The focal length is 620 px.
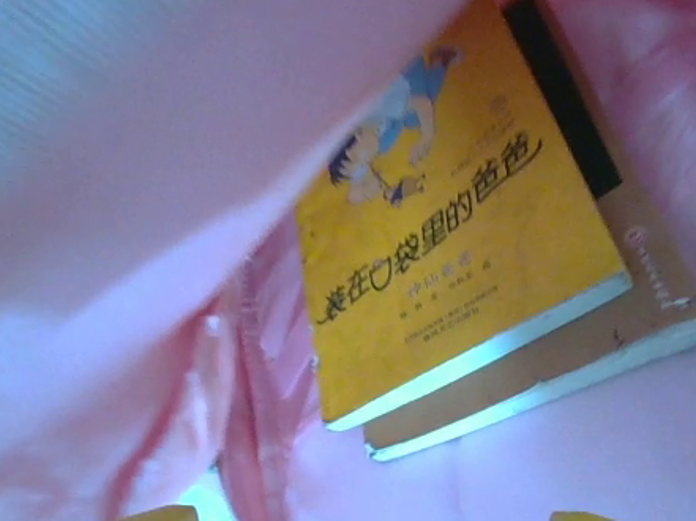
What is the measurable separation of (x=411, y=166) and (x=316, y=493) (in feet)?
0.544

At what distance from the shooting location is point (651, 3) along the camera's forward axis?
260mm

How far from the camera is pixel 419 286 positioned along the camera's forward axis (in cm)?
25.2

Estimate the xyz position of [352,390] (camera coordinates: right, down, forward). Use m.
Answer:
(0.002, 0.055, 0.261)

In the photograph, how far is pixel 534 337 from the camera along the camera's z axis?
0.723 feet

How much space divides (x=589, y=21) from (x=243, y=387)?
0.248 meters

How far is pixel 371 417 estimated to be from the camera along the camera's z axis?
0.855 feet

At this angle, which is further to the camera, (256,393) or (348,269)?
(256,393)

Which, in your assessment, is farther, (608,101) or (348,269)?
(348,269)

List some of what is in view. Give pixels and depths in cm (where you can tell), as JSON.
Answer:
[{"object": "brown book", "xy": [639, 332], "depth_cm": 19.7}, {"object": "yellow book", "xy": [458, 218]}]

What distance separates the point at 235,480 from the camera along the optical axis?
311mm

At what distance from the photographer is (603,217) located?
0.716 feet

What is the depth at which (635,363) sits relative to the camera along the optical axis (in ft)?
0.694

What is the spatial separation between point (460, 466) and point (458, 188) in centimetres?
11.7

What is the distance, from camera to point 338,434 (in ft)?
1.005

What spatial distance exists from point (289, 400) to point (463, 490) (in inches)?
4.45

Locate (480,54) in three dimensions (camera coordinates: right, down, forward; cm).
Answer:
(5.6, -8.6, 26.5)
